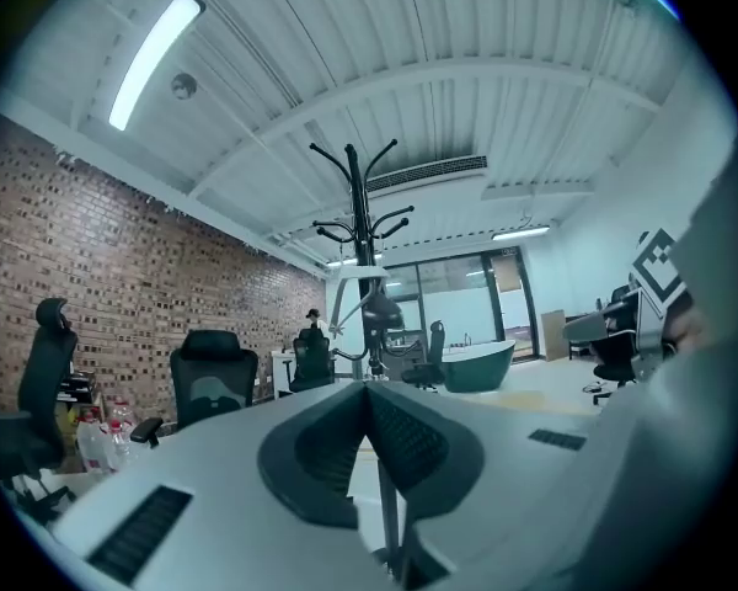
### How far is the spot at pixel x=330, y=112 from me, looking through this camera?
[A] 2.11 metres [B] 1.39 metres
B

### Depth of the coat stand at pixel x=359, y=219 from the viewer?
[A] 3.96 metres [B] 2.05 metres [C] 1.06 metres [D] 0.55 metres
D

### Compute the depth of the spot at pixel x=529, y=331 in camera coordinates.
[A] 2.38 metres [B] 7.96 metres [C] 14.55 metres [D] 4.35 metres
D

